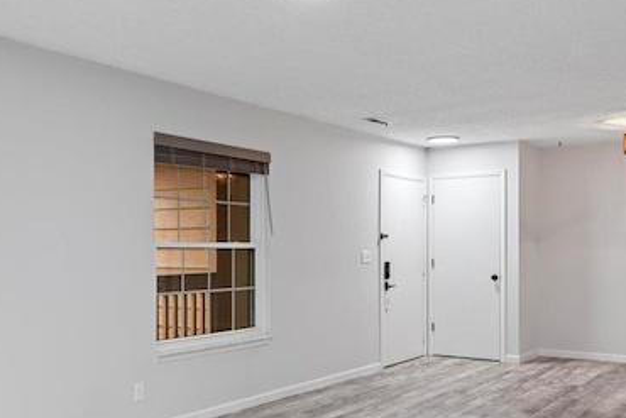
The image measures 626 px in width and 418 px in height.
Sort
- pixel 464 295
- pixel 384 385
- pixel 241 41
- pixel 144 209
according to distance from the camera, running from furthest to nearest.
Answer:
pixel 464 295, pixel 384 385, pixel 144 209, pixel 241 41

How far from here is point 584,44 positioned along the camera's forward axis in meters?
3.87

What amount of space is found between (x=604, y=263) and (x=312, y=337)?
3.65 meters

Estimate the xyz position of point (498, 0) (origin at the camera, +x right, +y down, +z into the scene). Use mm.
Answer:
(897, -1000, 3245)

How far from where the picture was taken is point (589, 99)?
524 centimetres

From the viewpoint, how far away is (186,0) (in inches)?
133

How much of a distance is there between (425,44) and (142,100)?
2.04 metres

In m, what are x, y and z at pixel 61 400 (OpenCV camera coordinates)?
(-1.55, 1.19, 4.21)

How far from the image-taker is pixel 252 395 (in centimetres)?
551

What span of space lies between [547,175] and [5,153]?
6.02 meters

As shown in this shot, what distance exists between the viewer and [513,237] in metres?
7.40

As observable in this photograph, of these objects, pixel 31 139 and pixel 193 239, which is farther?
pixel 193 239

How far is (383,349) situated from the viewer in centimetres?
712

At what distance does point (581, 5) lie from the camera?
3272mm

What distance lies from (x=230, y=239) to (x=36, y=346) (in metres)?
1.90

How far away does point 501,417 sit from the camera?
196 inches

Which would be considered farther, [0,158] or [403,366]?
[403,366]

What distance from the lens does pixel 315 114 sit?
6062 millimetres

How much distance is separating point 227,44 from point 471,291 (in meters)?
4.70

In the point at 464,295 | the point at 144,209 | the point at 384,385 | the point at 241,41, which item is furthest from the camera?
the point at 464,295

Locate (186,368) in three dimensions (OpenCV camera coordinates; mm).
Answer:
(-932, 1189, 5011)

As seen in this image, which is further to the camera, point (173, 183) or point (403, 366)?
point (403, 366)

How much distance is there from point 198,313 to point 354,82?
2163 mm
